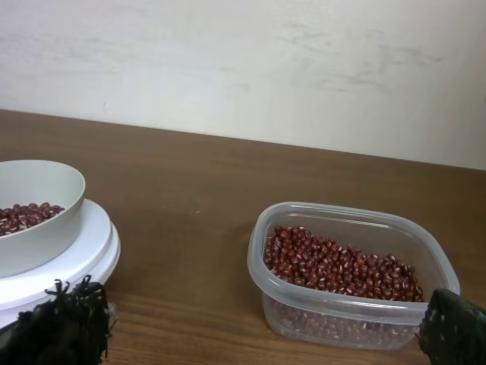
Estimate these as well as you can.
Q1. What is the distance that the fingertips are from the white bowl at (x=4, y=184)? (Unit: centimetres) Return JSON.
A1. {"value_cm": 32.9}

